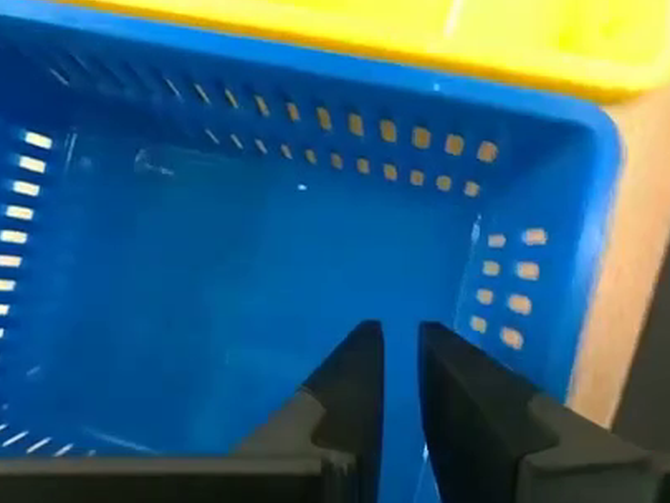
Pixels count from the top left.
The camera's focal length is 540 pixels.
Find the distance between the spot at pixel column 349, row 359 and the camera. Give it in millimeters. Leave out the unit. 84
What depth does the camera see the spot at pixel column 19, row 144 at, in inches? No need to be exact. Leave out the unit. 7
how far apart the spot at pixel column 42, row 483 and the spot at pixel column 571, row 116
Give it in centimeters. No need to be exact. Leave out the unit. 9
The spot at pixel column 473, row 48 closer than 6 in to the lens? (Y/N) Y.
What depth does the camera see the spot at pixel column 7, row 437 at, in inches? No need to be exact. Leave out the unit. 7
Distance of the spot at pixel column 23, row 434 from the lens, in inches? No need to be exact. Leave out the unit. 7
